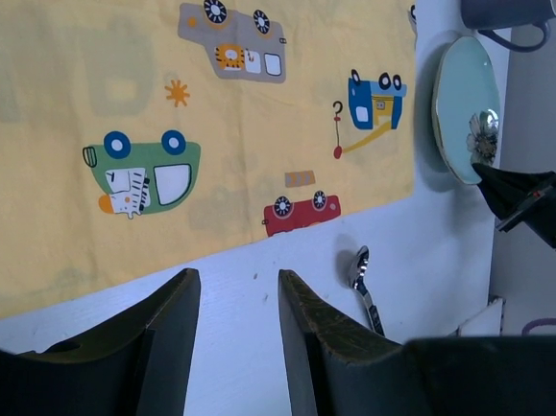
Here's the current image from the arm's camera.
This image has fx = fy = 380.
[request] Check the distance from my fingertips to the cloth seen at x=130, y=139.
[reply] The fingertips are 155 millimetres from the cloth seen at x=130, y=139.
